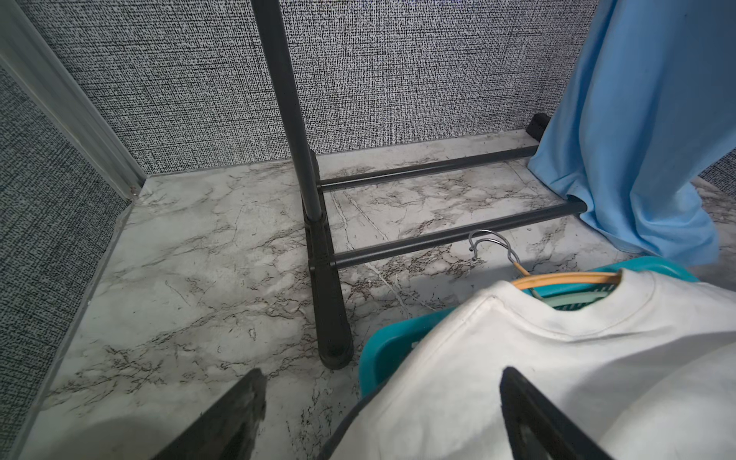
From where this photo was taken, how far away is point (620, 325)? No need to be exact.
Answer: 222 mm
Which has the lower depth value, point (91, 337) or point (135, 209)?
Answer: Point (91, 337)
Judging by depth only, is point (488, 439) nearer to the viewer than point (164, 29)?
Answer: Yes
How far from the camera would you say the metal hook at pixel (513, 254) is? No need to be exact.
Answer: 389 mm
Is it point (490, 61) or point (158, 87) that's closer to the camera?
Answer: Point (158, 87)
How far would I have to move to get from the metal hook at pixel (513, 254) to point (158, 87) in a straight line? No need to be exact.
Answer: 635 mm
